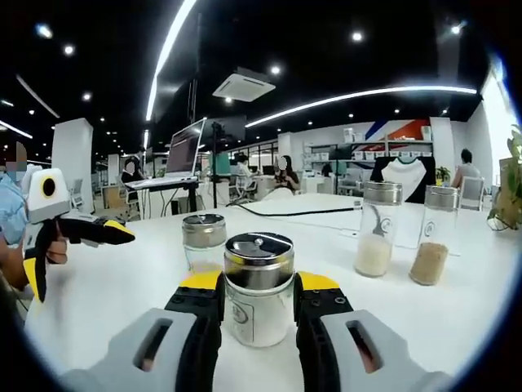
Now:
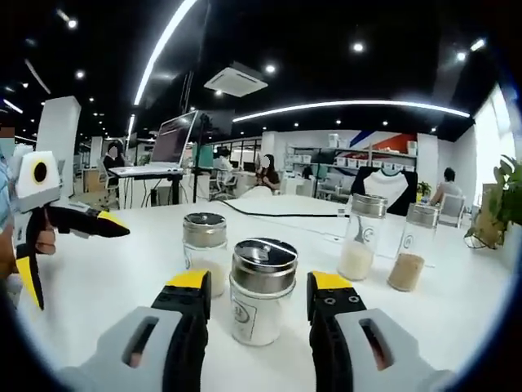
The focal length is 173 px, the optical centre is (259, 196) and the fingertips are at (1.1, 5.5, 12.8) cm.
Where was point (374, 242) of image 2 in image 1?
[393, 233]
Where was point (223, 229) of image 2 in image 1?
[222, 227]
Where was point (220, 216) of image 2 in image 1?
[220, 216]
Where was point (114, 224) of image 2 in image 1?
[120, 231]
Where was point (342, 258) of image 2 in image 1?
[358, 253]
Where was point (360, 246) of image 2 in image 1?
[378, 238]
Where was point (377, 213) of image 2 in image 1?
[391, 199]
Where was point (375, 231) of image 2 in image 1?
[392, 221]
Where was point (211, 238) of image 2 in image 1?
[211, 237]
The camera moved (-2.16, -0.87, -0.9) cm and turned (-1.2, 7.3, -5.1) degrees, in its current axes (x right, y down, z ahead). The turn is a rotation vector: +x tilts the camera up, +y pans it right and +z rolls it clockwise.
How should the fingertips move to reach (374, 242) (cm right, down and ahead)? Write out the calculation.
In image 1: (393, 233)
Lens distortion: too large to triangulate
Depth by eye ≈ 19.0 cm
Right of the camera ≈ 15.7 cm
Down from the camera ≈ 6.4 cm
From the fingertips = (right, down, depth) − fingertips = (15.7, 6.4, 19.0) − (1.1, 5.5, 12.8) = (14.6, 0.9, 6.2) cm
Between the fingers? no
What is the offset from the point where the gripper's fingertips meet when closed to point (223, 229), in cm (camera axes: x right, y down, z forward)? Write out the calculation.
In image 1: (222, 227)
Lens distortion: small
Corrected for the turn = (222, 227) rotated by (1.2, -7.3, 5.1) degrees = (196, 220)
Shift in x = 196 − 223 = -27 px
Pixels from centre = 196 − 259 = -63 px
Depth = (focal length × move right − pixels from centre × move ahead) ÷ shift = (173 × (-2.16) − (-63) × (-0.9)) ÷ (-27) = (-373.68 − 56.7) ÷ (-27) = -430.38 ÷ (-27) = 15.9 cm
Right of the camera ≈ -3.5 cm
Down from the camera ≈ 3.2 cm
From the fingertips = (right, down, depth) − fingertips = (-3.5, 3.2, 15.9) − (1.1, 5.5, 12.8) = (-4.6, -2.3, 3.1) cm
Between the fingers? no
